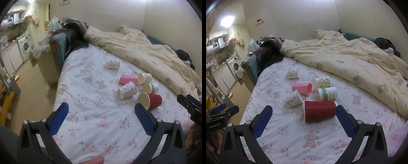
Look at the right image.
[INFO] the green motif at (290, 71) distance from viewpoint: 52.0 cm
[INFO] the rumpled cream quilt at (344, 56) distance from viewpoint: 52.4 cm
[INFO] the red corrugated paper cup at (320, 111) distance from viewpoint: 25.2 cm
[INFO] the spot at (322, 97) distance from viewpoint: 31.2 cm
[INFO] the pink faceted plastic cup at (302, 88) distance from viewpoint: 38.4 cm
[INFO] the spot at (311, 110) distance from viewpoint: 25.1 cm
